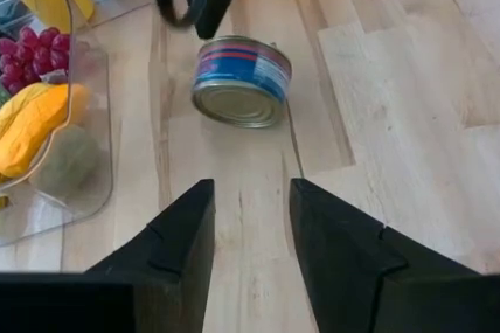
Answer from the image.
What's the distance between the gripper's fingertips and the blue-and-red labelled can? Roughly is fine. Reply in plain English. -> Distance from the fingertips to the blue-and-red labelled can: 0.19 m.
